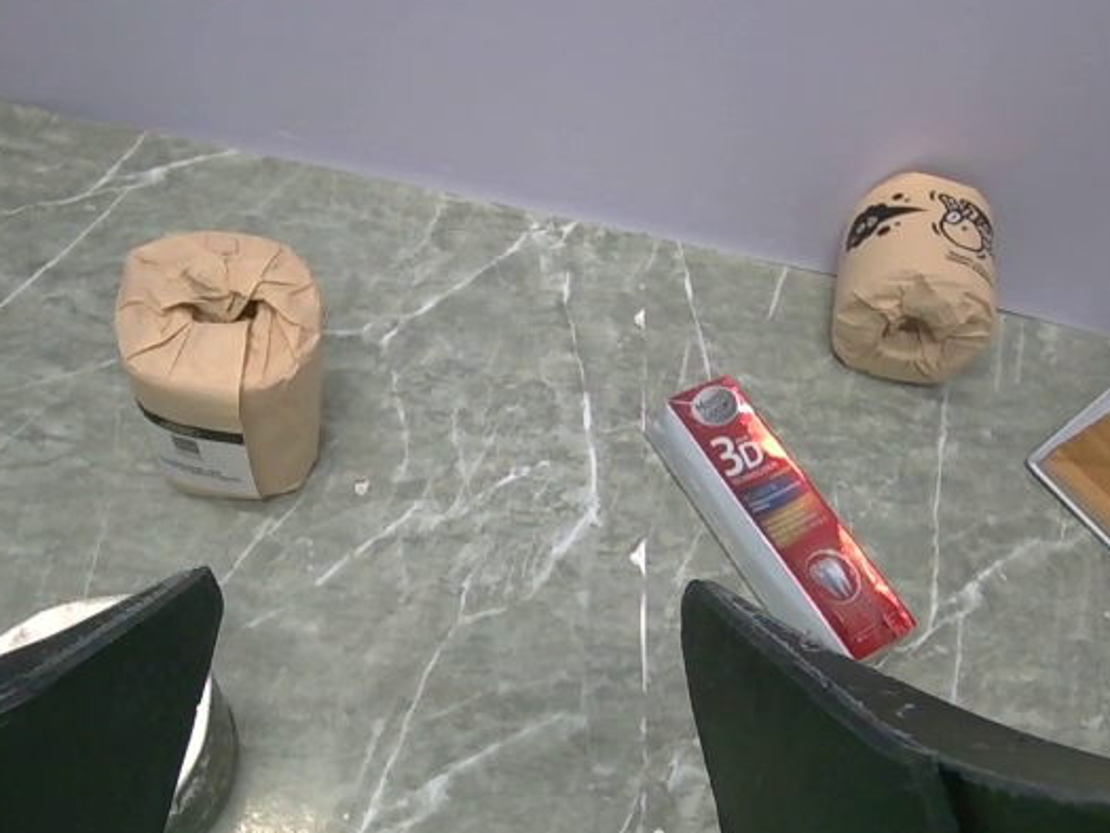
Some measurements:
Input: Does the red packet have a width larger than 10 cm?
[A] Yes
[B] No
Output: [B]
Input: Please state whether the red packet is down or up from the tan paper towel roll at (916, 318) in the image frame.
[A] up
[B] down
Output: [B]
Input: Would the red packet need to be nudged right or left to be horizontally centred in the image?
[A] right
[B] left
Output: [B]
